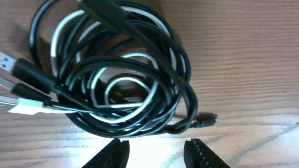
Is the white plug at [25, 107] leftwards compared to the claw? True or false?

True

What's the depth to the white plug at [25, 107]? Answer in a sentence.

In this image, the depth of the white plug at [25, 107] is roughly 103 mm.

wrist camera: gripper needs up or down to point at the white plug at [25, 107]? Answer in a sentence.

As shown by the wrist cam, the gripper reaches the white plug at [25, 107] in aim by moving up.

